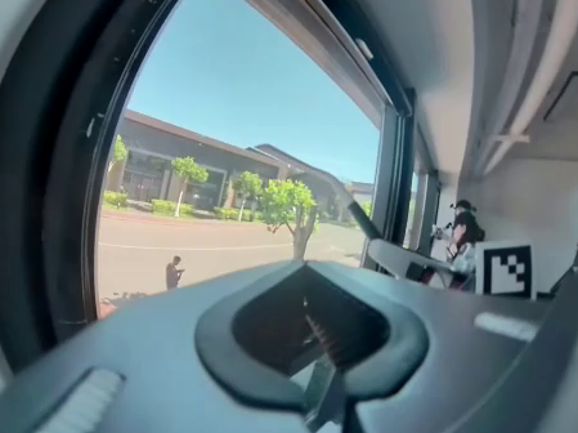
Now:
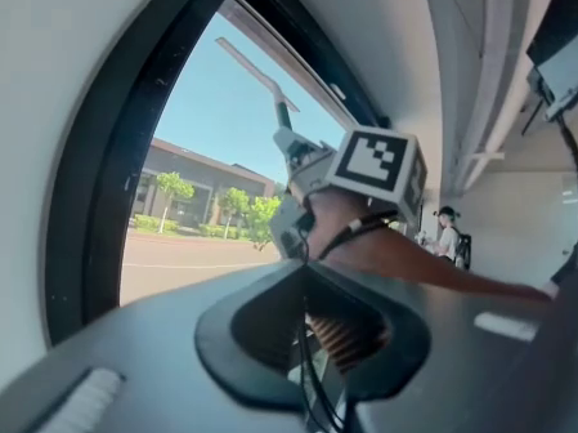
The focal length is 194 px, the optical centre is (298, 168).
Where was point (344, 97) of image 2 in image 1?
[371, 56]
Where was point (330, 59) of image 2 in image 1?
[355, 10]
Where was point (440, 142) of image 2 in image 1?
[468, 119]
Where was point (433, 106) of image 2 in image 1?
[464, 76]
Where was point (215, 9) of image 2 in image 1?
out of view
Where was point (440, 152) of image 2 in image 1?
[466, 131]
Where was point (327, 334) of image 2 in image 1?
on the gripper
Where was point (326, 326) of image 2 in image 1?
on the gripper
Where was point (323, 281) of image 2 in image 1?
on the gripper
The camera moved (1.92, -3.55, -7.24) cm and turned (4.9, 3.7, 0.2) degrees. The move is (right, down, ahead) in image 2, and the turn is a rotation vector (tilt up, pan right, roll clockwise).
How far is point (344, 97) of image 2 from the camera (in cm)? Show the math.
Same point in image 1: (371, 56)
Lens distortion: too large to triangulate
Depth by eye ≈ 54.1 cm
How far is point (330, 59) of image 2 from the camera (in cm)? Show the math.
Same point in image 1: (355, 10)
Lens distortion: too large to triangulate
Depth by eye ≈ 44.8 cm
